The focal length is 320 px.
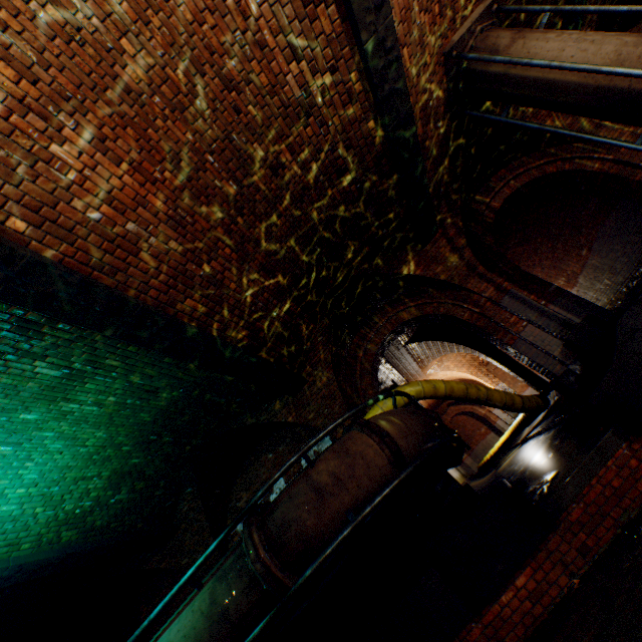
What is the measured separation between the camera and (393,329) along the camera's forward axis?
898cm

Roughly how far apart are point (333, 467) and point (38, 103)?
16.3ft

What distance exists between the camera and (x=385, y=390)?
12.4 m

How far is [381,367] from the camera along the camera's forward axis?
38.1ft

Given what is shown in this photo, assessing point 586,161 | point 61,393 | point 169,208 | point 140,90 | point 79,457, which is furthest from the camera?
point 586,161

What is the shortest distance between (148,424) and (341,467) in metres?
4.05

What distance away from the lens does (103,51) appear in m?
3.07

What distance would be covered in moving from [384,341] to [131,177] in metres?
7.07

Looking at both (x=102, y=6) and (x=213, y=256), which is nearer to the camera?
(x=102, y=6)

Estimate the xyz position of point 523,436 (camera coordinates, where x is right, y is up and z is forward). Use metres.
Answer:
(8.96, -5.13, 14.23)

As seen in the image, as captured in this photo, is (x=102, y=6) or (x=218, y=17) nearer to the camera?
(x=102, y=6)

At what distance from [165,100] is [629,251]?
1344 cm

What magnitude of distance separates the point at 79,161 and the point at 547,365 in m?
8.78

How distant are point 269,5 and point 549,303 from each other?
7.60m

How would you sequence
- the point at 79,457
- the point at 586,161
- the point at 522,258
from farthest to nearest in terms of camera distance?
the point at 522,258 > the point at 586,161 > the point at 79,457

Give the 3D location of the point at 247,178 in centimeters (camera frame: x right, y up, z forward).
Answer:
(-107, 208, 467)

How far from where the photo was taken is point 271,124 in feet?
14.5

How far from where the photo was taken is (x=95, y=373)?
470 centimetres

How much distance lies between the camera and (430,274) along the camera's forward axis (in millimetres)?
8258

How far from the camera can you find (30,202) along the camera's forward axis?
10.3ft

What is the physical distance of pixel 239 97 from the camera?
4.01m

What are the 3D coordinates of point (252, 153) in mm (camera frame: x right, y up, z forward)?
(-967, 2352, 4520)

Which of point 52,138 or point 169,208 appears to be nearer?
point 52,138
